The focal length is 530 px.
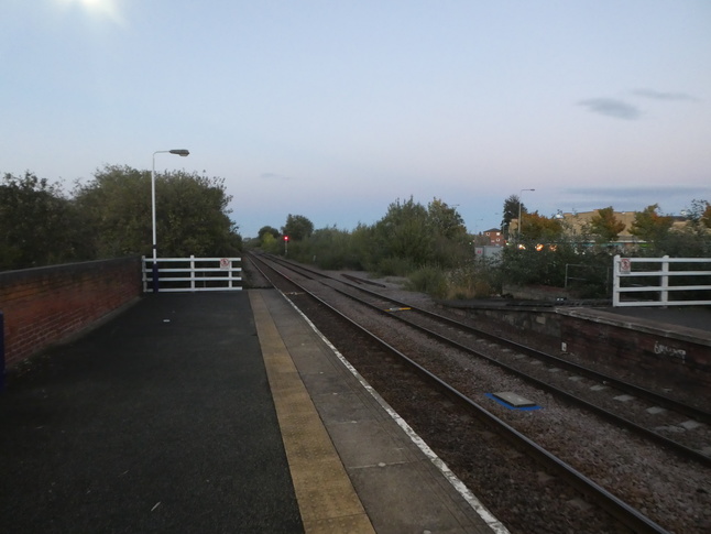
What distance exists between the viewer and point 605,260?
14.8 metres

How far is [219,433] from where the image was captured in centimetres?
548

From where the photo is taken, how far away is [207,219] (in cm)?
2434

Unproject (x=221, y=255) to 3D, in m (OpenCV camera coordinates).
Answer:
(-6.49, -0.53, 25.86)

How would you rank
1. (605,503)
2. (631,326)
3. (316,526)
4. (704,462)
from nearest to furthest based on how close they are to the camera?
(316,526)
(605,503)
(704,462)
(631,326)

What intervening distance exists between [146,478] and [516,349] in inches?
324

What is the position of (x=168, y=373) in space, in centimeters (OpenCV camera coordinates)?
(-278, 159, 793)

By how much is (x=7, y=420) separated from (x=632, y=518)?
6055 mm

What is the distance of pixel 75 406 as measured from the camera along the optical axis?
6.27 metres

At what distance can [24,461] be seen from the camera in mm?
4672

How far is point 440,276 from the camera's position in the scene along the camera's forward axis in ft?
79.4

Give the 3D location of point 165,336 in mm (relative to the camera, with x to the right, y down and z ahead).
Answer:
(-3936, 1437, 11047)

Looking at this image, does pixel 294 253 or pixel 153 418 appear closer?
pixel 153 418

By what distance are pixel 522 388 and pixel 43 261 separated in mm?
16581

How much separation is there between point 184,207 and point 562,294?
16.3 metres

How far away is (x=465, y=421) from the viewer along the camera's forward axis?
659cm

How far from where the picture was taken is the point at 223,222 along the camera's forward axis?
26.0m

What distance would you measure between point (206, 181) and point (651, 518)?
25.2 meters

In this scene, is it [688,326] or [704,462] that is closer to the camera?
[704,462]

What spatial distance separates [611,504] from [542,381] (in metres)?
4.03

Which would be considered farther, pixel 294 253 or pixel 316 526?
pixel 294 253

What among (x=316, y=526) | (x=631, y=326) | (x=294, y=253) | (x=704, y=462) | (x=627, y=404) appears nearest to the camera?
(x=316, y=526)

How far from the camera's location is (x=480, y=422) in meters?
6.53
